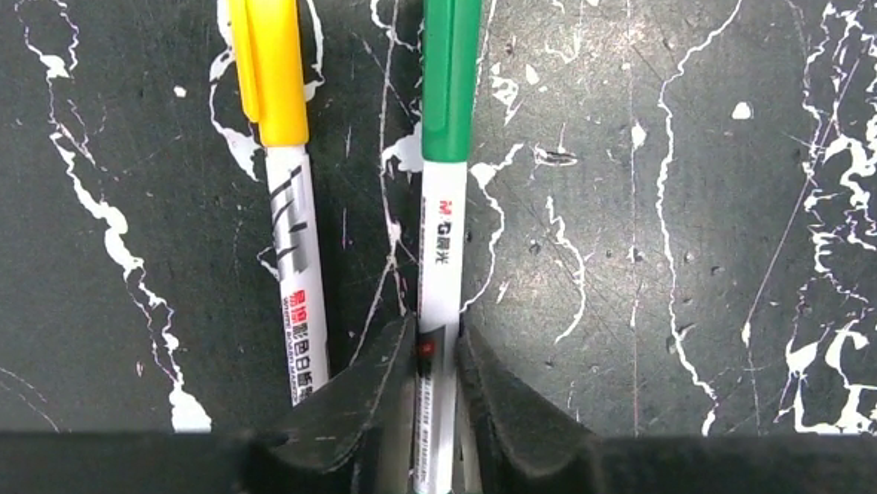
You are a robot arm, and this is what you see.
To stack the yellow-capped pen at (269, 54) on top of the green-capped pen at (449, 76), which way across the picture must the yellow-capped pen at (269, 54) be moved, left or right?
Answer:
right
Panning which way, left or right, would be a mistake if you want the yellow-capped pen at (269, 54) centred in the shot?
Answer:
right
